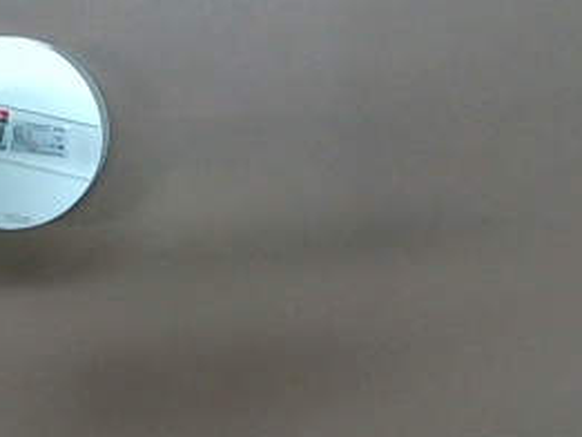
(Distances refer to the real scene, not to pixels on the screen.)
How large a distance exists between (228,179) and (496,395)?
0.785ft

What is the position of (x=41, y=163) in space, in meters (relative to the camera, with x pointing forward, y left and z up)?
(0.521, 0.154, 0.034)

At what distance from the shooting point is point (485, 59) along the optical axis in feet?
1.859

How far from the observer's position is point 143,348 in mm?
579

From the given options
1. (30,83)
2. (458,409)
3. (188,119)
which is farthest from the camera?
(458,409)

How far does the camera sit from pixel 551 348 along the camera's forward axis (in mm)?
608

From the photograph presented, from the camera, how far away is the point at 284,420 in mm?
598

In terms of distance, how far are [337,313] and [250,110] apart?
148 millimetres

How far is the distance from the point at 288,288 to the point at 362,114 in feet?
0.407

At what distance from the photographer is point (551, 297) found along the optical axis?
601 millimetres

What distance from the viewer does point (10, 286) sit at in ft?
1.843

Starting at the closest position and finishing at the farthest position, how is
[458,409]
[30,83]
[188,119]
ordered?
[30,83] < [188,119] < [458,409]

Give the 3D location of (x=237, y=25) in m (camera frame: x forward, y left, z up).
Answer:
(0.546, 0.035, 0.121)

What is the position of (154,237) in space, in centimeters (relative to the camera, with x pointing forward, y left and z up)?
(56.6, 9.0, -1.3)

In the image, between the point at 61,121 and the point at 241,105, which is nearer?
the point at 61,121

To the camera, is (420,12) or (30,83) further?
(420,12)

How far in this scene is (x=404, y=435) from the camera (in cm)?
60.9

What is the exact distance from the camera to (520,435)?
61.8cm

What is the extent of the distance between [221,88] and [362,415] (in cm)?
24.4

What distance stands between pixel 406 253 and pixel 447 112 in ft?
0.312

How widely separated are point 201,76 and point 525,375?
0.300 metres

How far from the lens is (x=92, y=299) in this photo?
569mm

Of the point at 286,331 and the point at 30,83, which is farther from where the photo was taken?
the point at 286,331
